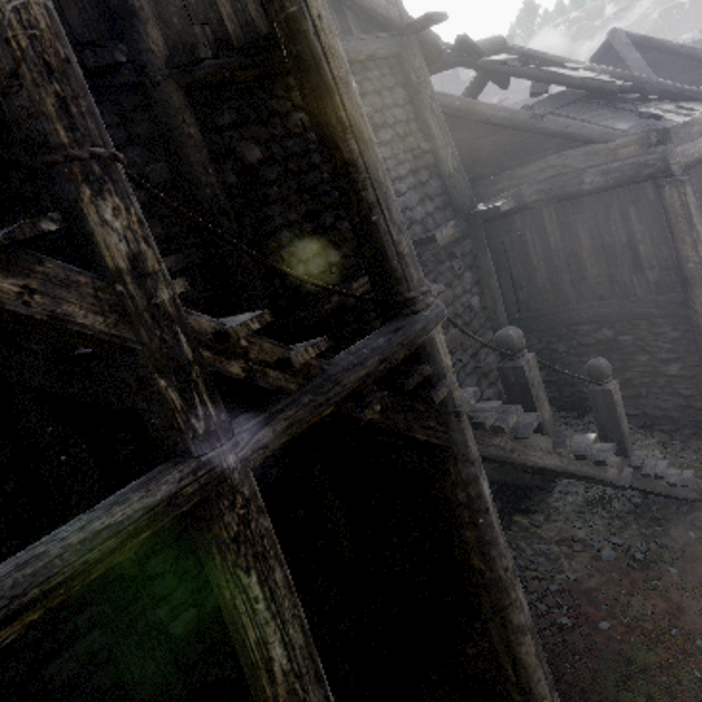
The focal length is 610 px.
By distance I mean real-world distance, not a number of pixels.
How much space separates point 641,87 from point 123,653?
15.6m

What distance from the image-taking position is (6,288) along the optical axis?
2.59m

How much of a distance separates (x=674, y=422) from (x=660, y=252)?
126 inches

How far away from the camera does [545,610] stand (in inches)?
340

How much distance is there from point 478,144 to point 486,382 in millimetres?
5386

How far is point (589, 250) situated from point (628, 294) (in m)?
1.06

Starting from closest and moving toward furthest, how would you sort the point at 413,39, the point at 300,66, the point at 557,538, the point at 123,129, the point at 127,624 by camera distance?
the point at 300,66, the point at 127,624, the point at 123,129, the point at 413,39, the point at 557,538

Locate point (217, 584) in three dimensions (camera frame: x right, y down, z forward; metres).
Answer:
(-0.76, 1.31, 3.42)

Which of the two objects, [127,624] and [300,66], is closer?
[300,66]

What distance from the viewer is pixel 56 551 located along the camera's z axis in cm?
262

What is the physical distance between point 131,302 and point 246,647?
204 centimetres

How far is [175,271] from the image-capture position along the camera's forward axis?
580cm

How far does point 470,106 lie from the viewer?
1247 cm

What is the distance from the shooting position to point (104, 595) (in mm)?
4893

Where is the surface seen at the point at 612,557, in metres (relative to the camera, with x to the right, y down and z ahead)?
(3.68, 2.95, 9.41)

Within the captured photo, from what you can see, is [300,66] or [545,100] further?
[545,100]

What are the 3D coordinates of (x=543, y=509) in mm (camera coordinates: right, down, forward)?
(3084, 2589, 10611)

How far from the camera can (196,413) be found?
321 centimetres

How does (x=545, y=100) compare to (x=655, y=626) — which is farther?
(x=545, y=100)

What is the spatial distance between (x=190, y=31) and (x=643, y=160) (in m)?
8.23

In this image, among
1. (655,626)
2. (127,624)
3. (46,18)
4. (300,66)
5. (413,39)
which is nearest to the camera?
(46,18)

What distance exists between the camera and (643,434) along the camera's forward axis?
12.2 m

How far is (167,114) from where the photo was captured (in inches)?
230
